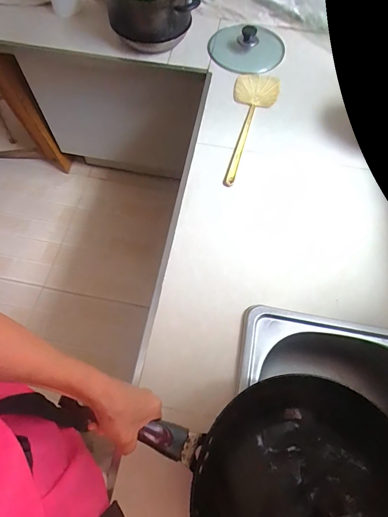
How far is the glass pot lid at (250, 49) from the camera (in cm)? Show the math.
Opposite edges: (207, 49), (285, 49)
True size ≈ 22.0 cm
Size in pixels = 285 - 207 = 78 px
Focal length ≈ 330 px
Depth = focal length × true size / size in pixels = 330 × 22.0 / 78 = 93.1 cm
